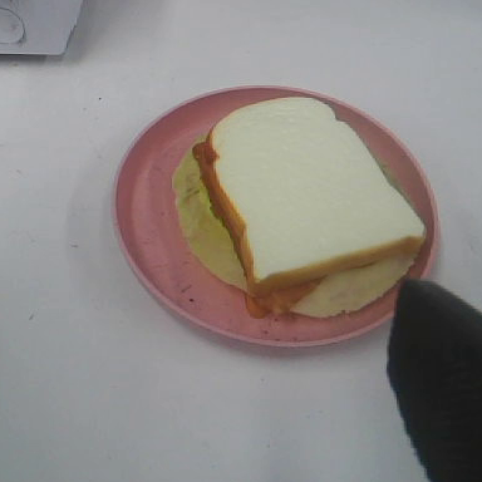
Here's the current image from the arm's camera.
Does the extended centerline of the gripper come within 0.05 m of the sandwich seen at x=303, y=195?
no
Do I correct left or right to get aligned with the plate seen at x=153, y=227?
left
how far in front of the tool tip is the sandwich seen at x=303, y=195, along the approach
0.248 m
